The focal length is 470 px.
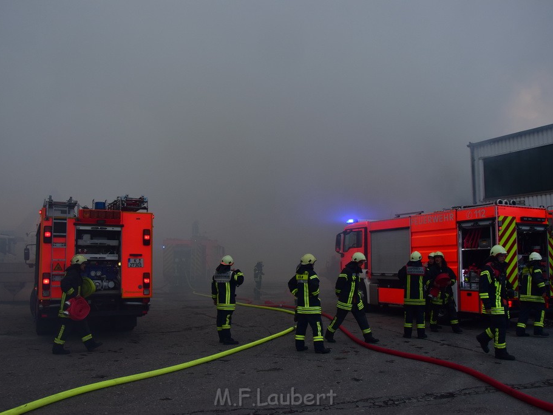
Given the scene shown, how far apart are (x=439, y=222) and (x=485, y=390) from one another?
6436 mm

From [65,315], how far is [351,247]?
875 cm

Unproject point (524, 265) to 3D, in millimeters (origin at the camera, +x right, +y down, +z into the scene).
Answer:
(5562, 1310, 10534)

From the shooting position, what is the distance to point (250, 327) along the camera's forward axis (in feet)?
34.4

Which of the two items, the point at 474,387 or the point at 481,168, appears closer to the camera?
the point at 474,387

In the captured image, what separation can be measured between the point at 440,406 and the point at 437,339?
14.2 feet

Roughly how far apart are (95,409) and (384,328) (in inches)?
281

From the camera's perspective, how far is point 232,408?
15.4 feet

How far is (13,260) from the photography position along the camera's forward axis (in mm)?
21491

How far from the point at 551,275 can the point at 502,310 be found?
4367mm

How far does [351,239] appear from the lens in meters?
14.4

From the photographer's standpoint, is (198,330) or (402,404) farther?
(198,330)

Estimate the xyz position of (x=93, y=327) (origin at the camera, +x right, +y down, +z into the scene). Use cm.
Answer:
(-415, 272, 1059)

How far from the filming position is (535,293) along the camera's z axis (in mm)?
8953

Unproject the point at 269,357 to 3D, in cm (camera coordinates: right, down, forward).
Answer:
(-11, 230, 718)

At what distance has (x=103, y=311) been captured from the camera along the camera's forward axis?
9.00 metres

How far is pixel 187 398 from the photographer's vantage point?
5.01 m

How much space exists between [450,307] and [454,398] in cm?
500

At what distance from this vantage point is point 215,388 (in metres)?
5.42

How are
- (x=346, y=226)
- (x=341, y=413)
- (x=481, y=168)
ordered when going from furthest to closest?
(x=481, y=168) → (x=346, y=226) → (x=341, y=413)

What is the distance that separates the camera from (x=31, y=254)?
17.4m

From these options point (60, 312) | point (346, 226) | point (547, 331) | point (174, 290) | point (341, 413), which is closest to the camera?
point (341, 413)

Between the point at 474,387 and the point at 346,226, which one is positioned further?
the point at 346,226
